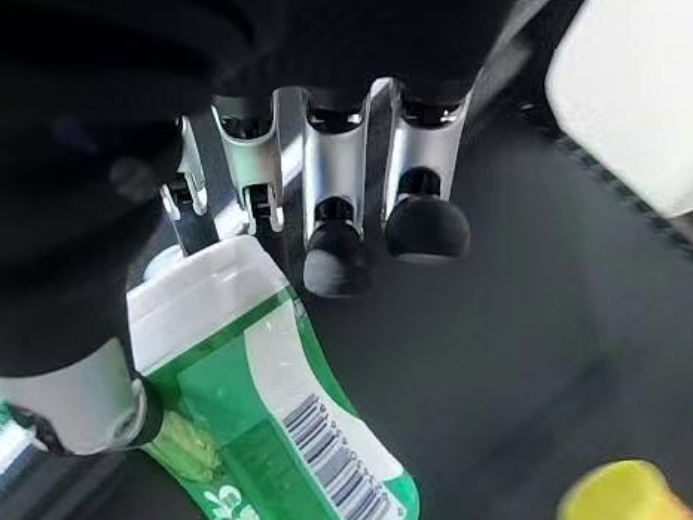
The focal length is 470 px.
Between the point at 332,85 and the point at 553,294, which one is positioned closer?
the point at 332,85

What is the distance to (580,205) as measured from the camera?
0.511 m

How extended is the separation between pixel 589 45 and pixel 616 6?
5.4cm

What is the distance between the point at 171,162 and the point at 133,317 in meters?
0.062

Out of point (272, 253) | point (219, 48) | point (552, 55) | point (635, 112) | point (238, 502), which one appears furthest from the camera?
point (635, 112)

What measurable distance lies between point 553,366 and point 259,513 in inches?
17.75

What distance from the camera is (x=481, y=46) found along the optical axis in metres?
0.069

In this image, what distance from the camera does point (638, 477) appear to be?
317 mm

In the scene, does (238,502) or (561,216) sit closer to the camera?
(238,502)

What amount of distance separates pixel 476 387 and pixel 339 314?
16.0 cm

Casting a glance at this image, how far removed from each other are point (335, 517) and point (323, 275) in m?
0.064

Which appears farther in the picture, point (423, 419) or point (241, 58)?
point (423, 419)

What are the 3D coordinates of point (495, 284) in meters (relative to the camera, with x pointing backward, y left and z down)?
(-0.507, -0.154, 0.027)

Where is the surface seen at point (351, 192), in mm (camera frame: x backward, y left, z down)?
(-135, -1, -19)

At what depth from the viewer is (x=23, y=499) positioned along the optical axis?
0.911ft

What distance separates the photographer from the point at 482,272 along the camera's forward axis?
50.9 cm

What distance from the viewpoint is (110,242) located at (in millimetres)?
62

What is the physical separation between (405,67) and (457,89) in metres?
0.036

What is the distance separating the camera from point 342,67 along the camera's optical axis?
0.238ft

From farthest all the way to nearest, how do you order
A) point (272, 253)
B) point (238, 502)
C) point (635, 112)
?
point (635, 112) > point (272, 253) > point (238, 502)

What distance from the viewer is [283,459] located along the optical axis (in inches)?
4.39

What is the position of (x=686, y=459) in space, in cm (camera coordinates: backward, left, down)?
(-47.8, -32.5, 19.4)

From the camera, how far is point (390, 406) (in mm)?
501
